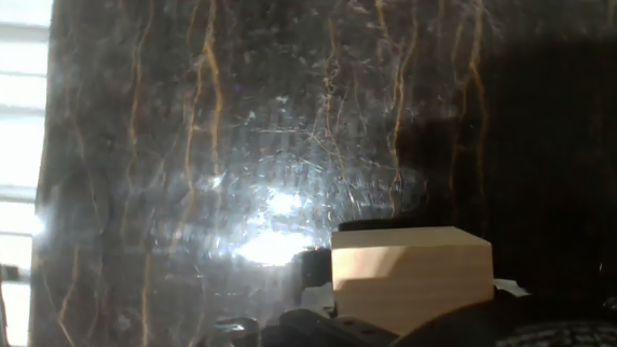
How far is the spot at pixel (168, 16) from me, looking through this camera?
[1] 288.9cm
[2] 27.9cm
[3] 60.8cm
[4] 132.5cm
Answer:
[2] 27.9cm
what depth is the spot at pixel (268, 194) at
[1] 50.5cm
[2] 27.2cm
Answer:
[2] 27.2cm
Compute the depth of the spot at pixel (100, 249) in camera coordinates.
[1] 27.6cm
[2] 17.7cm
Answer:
[1] 27.6cm
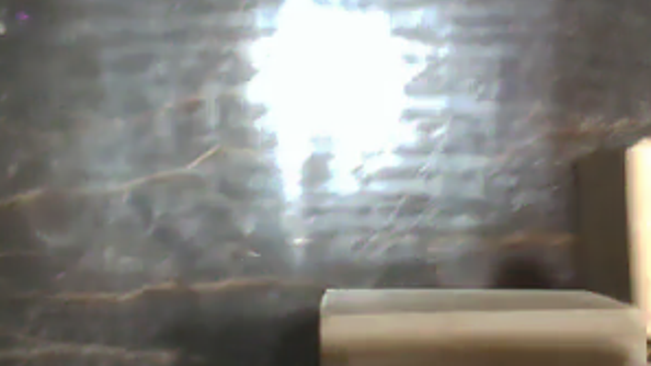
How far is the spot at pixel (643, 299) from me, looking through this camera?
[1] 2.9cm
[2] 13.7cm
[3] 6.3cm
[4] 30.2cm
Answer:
[4] 30.2cm
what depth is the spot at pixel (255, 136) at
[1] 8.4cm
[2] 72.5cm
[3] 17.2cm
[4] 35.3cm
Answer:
[4] 35.3cm
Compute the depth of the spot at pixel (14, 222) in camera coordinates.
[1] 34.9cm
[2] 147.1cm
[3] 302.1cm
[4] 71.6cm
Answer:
[1] 34.9cm
